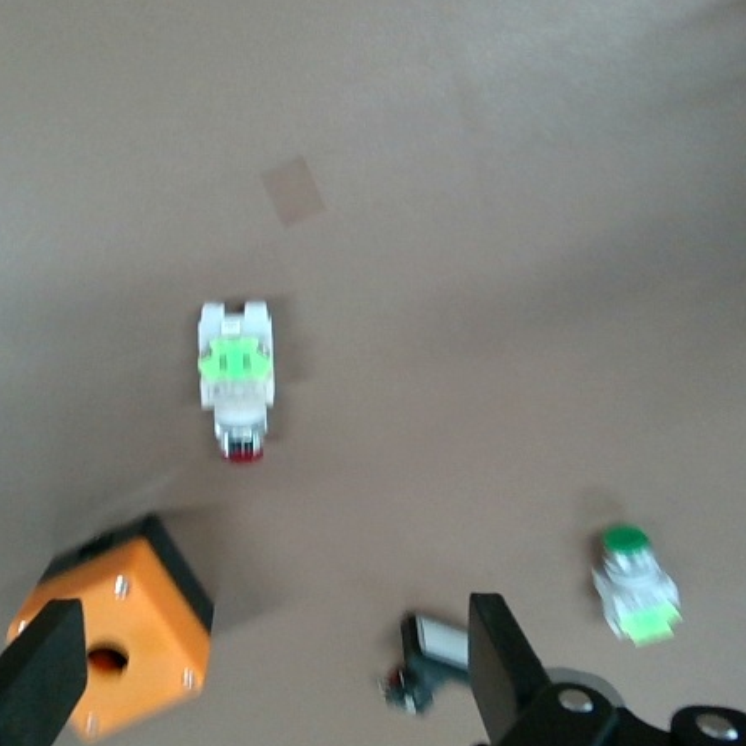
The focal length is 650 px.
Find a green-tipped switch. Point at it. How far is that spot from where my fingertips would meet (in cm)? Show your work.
Where the fingertips would meet: at (281, 608), depth ≈ 16.4 cm
Green-tipped switch: at (632, 582), depth ≈ 37.9 cm
Forward = object depth - fingertip depth = 37.9 - 16.4 = 21.5 cm
Right of the fingertips ≈ 19.3 cm
Down from the fingertips ≈ 6.7 cm
Distance = sqrt(forward^2 + right^2 + down^2) = sqrt(21.5^2 + 19.3^2 + 6.7^2) = 29.7 cm
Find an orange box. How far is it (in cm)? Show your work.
Position in the image: (111, 624)
Opposite edges: (67, 554), (165, 706)
Apparent size = sqrt((165 - 67)^2 + (706 - 554)^2) = 181 px
True size ≈ 9.8 cm
Depth = focal length * true size / apparent size = 650 * 9.8 / 181 = 35.2 cm
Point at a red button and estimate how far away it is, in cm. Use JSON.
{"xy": [237, 378], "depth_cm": 32.8}
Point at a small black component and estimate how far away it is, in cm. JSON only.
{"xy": [438, 659], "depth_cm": 37.7}
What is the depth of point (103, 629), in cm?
32.1
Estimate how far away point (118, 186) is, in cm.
32.5
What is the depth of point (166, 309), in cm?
34.3
